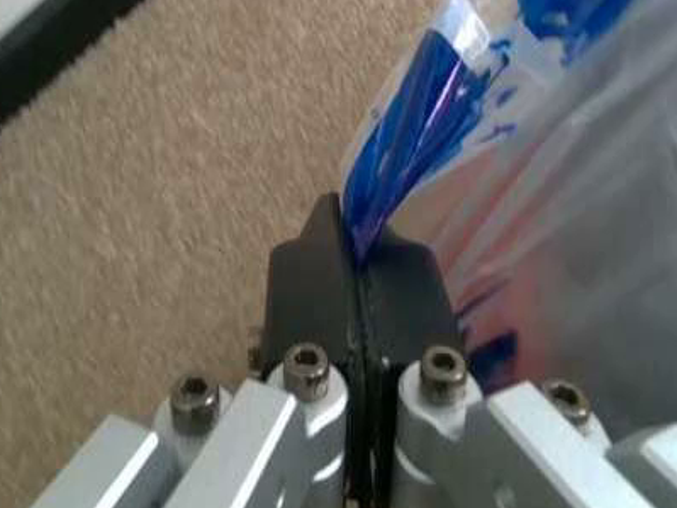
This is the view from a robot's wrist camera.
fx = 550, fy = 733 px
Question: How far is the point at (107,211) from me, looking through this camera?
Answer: around 375 millimetres

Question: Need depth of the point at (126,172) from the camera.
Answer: around 382 millimetres

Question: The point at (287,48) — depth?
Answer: around 407 millimetres

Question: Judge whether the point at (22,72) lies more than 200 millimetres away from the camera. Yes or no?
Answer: yes

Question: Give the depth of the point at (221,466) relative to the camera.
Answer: around 72 millimetres

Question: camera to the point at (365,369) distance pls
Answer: around 104 millimetres

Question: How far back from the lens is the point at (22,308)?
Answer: around 360 millimetres

